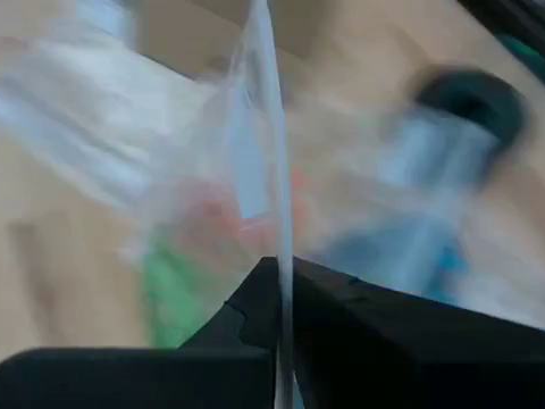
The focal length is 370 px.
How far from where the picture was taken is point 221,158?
0.240 metres

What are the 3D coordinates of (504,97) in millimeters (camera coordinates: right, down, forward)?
(133, -62, 222)

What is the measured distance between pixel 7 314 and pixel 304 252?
0.177 meters

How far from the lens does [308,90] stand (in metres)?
0.266

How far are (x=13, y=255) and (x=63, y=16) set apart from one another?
20.3 centimetres

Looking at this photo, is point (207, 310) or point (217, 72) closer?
point (207, 310)

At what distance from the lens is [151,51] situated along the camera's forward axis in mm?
270

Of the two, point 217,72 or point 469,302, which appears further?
point 217,72

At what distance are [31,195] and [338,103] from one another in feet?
0.714

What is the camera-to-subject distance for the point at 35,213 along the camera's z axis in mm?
223

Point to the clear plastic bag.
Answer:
[217, 170]

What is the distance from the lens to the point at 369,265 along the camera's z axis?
0.210m

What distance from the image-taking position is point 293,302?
0.086m

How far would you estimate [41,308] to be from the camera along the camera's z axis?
0.201m

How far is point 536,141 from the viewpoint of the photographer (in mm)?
254

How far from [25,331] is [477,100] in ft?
0.960

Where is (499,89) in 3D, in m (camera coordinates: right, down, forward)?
(0.131, -0.067, 0.224)

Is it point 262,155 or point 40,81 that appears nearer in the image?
point 262,155
